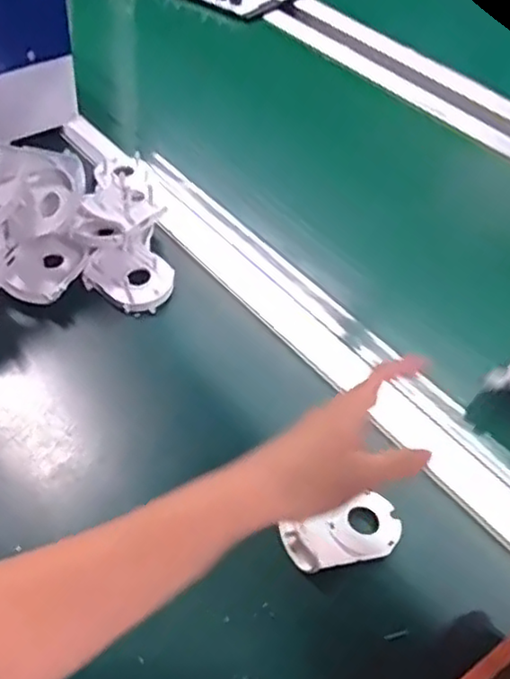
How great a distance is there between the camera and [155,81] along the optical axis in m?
1.400

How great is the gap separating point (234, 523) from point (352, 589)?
0.426ft

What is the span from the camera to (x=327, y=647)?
399 millimetres

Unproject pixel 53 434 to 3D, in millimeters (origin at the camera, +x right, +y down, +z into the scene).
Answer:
(-159, 75, 493)

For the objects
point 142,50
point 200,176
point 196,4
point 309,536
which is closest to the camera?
point 309,536

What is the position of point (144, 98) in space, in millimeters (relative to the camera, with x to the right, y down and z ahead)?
(-245, -518, 1465)

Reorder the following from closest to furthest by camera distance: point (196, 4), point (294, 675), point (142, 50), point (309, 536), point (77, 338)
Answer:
point (294, 675), point (309, 536), point (77, 338), point (196, 4), point (142, 50)

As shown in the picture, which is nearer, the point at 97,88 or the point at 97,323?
the point at 97,323

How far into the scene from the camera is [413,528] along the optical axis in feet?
1.521

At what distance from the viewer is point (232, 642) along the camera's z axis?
395 mm

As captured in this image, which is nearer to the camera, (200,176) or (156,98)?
(156,98)

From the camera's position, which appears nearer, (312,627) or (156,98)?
(312,627)

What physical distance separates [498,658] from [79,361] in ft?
1.355

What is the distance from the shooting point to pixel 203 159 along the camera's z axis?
157.6cm

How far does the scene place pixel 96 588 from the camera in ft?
1.062

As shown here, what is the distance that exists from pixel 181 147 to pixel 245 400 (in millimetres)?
1064

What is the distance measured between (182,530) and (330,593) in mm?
140

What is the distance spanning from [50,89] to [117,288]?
0.259 meters

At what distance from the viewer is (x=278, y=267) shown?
0.684 metres

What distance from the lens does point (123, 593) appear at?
329mm

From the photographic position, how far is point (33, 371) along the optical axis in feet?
1.867

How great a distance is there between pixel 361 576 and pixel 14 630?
0.233 meters

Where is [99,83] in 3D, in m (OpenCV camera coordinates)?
(-0.341, -0.547, 1.455)
